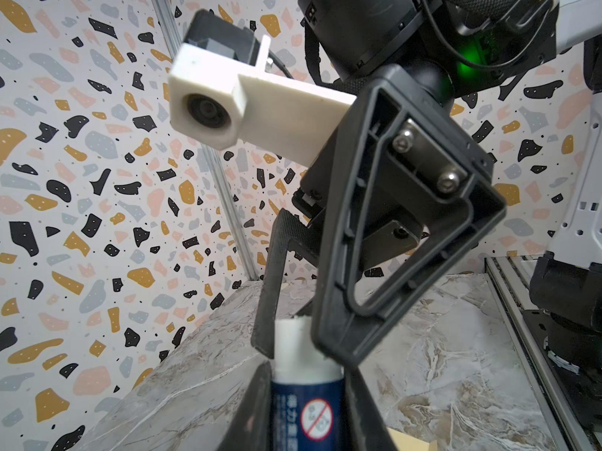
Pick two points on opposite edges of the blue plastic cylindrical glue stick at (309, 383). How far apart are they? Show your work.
Actual span ≈ 2.3 cm
Opposite edges: (272, 383), (342, 384)
Apparent span = √((342 - 272)² + (384 - 383)²) = 70 px
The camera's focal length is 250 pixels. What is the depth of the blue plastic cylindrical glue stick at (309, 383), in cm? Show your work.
Distance = focal length × actual span / apparent span = 250 × 2.3 / 70 = 8.2 cm
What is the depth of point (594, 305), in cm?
28.9
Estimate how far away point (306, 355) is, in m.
0.081
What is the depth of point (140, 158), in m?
0.619
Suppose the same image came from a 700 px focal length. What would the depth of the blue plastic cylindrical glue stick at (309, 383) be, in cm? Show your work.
Distance = focal length × actual span / apparent span = 700 × 2.3 / 70 = 23.0 cm
